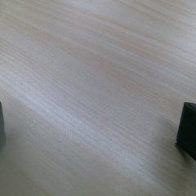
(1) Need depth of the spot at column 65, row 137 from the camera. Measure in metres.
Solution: 0.100m
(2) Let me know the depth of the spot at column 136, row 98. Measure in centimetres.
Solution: 11.7cm
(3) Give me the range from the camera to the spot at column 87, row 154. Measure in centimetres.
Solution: 9.8cm
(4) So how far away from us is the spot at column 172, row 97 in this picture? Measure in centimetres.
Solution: 12.1cm
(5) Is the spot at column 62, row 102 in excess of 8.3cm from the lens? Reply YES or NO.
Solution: YES
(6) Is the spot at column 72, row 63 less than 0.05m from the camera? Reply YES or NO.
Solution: NO
